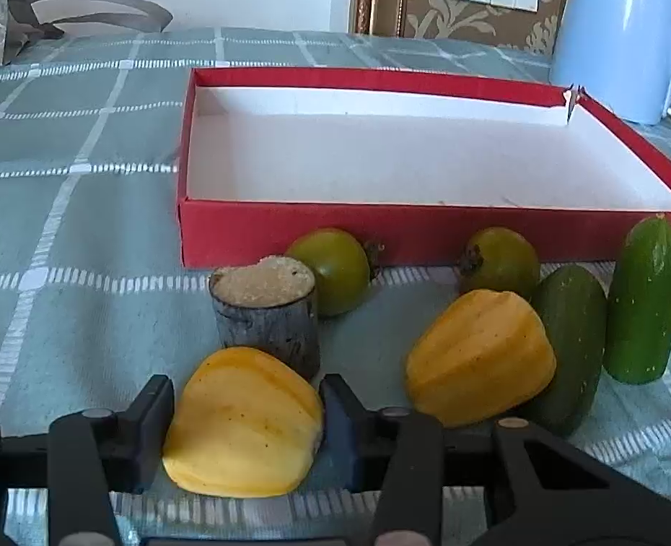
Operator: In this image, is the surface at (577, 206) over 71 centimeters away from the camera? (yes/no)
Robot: no
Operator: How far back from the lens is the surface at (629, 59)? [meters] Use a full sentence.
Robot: From the viewpoint of this photo, the surface at (629, 59) is 0.501 meters away.
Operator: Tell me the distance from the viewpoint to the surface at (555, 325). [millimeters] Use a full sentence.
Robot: The surface at (555, 325) has a depth from the camera of 183 millimeters.
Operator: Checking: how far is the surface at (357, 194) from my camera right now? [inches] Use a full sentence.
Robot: From where the picture was taken, the surface at (357, 194) is about 11.5 inches away.
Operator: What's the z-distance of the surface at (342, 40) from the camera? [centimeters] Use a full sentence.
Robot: Along the camera's viewing axis, the surface at (342, 40) is 61.5 centimeters out.
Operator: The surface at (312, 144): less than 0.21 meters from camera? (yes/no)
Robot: no
